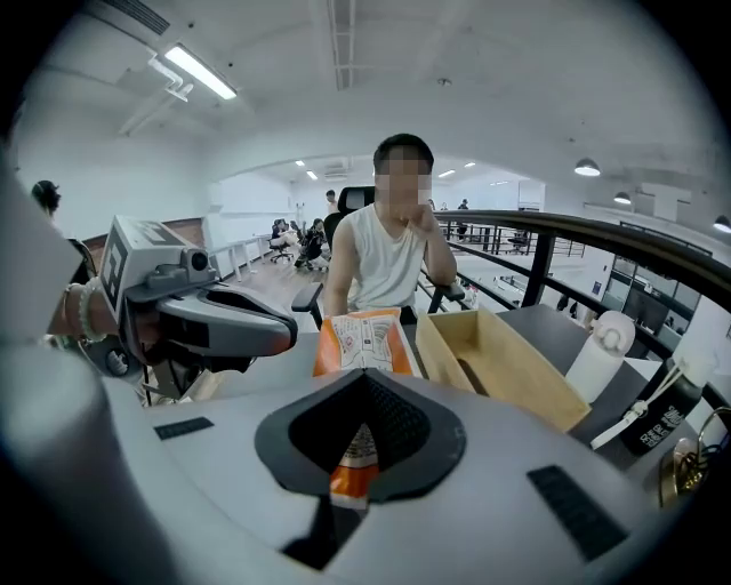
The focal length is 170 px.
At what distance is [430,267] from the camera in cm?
63.3

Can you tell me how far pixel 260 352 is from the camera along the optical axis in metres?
0.102

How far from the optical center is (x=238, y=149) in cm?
229.2

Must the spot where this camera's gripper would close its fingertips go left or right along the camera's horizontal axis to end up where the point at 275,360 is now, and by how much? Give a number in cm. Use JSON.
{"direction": "left", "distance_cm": 16.3}

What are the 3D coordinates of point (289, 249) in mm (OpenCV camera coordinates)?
(-2124, -1059, 4452)

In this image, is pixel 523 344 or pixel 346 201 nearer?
pixel 523 344

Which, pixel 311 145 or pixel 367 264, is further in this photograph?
pixel 311 145

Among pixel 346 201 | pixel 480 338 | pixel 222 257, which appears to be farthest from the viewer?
pixel 222 257

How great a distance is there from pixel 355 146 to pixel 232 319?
3.414 meters

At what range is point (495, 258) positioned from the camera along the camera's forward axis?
28.93 inches

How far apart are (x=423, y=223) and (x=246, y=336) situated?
0.529 metres

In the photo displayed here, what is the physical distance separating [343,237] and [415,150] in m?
0.384

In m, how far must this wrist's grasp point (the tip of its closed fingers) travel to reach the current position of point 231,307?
0.100

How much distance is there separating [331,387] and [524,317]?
50.0cm

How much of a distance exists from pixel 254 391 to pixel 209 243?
4114 millimetres

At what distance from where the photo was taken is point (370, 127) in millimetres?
2296

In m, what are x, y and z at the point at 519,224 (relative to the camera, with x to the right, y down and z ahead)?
(0.615, -0.258, 0.543)

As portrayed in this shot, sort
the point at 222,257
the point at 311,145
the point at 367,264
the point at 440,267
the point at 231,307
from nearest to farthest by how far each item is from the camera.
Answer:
the point at 231,307
the point at 440,267
the point at 367,264
the point at 311,145
the point at 222,257

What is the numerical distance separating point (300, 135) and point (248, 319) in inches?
143.50

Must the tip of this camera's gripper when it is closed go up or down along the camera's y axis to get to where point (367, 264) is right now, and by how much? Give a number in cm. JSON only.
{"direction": "up", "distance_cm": 14.8}

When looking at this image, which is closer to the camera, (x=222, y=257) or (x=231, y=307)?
(x=231, y=307)

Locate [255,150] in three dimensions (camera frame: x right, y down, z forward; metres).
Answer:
(-2.065, -2.552, 2.355)

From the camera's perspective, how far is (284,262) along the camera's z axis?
14.152ft

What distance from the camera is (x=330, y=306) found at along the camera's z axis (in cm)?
62.7

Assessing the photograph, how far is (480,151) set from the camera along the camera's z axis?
7.836ft

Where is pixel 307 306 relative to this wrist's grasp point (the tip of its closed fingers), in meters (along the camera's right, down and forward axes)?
(-0.204, 0.013, 0.490)

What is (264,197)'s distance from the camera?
13.779ft
